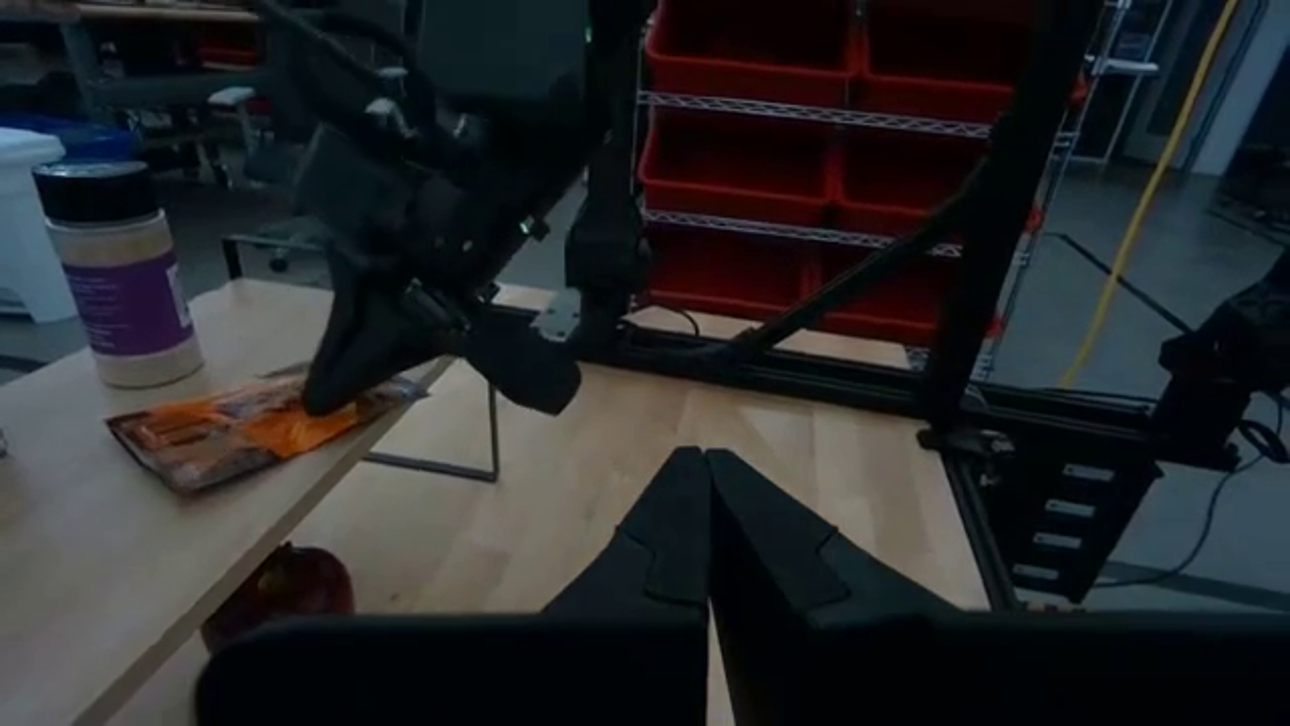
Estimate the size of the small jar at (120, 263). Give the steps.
Physical span ≈ 11.4 cm
Endpoints: (87, 163), (160, 383)
Apparent span = √((160 - 87)² + (383 - 163)²) = 232 px
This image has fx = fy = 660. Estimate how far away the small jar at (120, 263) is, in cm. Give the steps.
Depth = focal length · physical span / apparent span = 660 · 11.4 / 232 = 32.4 cm
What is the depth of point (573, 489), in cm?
54.7
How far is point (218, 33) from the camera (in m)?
3.385
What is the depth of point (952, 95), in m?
1.641
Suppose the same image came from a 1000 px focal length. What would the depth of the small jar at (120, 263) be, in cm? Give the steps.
Depth = focal length · physical span / apparent span = 1000 · 11.4 / 232 = 49.1 cm
